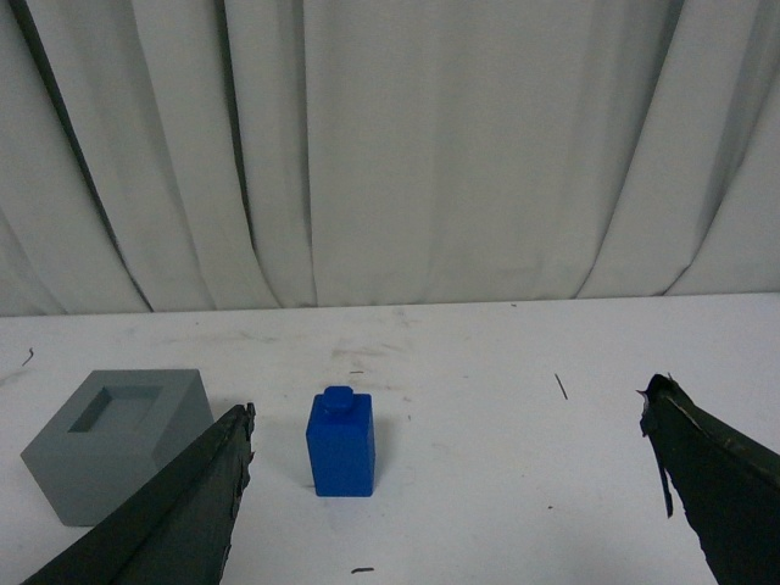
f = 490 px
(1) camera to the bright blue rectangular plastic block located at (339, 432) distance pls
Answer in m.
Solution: 0.350 metres.
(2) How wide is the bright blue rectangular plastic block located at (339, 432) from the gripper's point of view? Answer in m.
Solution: 0.048 metres.
